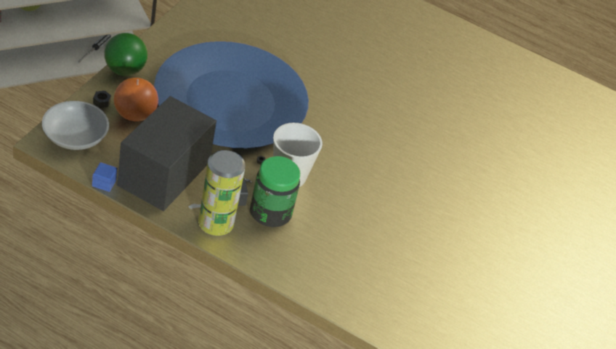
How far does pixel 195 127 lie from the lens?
173.0 centimetres

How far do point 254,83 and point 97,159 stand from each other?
0.319m

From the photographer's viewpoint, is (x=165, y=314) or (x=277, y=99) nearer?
(x=277, y=99)

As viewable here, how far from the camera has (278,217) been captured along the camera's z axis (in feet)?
5.663

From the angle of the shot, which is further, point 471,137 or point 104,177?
point 471,137

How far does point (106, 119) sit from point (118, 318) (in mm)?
923

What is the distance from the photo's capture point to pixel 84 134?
1805mm

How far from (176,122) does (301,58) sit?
37.3 cm

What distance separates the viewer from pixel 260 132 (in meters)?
1.870

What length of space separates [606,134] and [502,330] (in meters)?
0.513

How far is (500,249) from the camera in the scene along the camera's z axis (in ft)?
5.899

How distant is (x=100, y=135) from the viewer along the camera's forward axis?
1.799 m

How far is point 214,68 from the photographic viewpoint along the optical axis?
196.2 cm

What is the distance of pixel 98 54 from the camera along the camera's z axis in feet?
10.531

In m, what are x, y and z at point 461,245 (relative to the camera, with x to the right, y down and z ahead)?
(0.237, 0.109, 1.790)

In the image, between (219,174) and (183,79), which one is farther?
(183,79)

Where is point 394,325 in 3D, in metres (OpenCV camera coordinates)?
(0.124, 0.215, 1.660)
